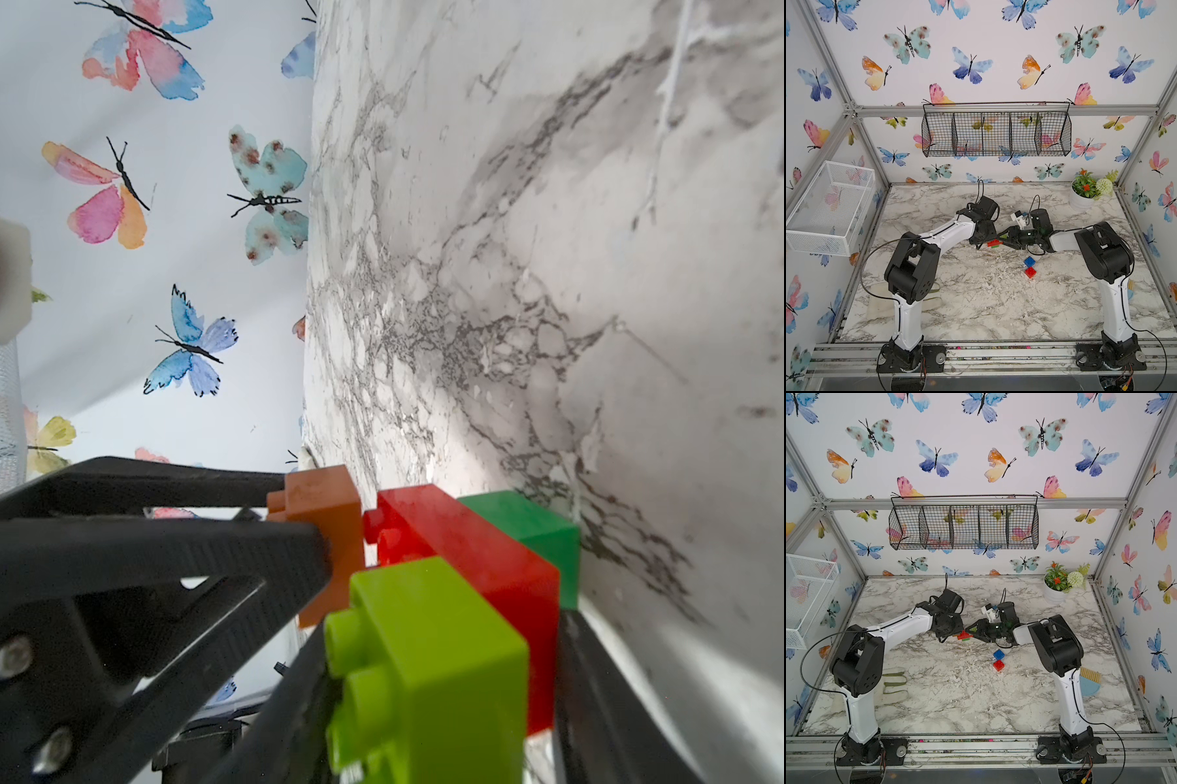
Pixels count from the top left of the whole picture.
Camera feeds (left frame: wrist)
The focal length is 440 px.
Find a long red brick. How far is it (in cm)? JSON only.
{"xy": [478, 563], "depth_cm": 9.0}
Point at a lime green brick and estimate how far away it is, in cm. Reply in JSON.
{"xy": [421, 659], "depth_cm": 6.2}
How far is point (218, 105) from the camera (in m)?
0.545
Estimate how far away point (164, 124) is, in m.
0.534
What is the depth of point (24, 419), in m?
0.585
